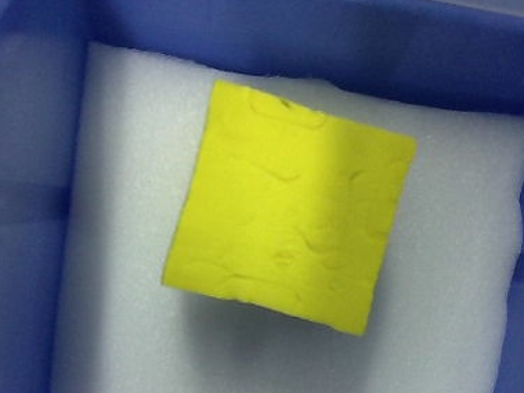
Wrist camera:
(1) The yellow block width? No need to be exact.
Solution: 2 inches or so.
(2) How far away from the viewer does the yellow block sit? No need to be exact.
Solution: Approximately 7 inches.
